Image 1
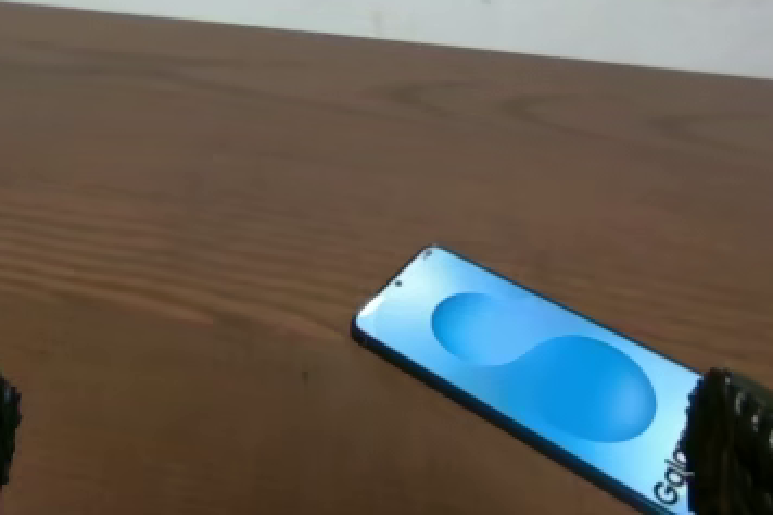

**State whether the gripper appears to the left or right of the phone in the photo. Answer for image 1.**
left

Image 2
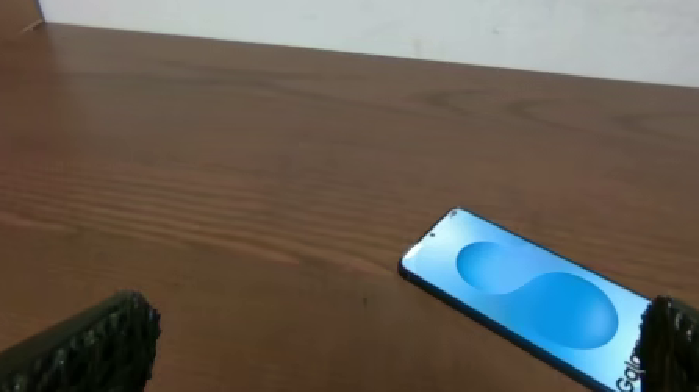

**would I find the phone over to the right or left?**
right

